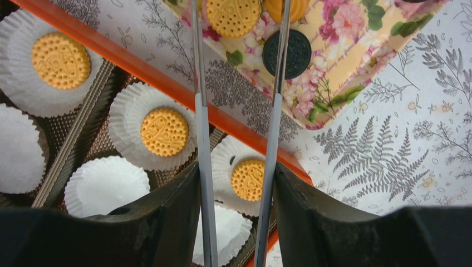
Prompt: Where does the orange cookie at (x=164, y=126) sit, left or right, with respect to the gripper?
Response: Left.

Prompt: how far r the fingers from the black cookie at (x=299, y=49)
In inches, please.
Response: 5.4 in.

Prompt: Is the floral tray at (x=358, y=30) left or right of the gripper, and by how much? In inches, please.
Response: Right 4.7 in.

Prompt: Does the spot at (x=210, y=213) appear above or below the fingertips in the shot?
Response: Below.

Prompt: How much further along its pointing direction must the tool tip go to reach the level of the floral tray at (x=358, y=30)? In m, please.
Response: 0.149 m.

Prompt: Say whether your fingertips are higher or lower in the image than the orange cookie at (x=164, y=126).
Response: Lower.

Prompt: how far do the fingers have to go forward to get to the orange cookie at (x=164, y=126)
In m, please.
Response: 0.078 m.

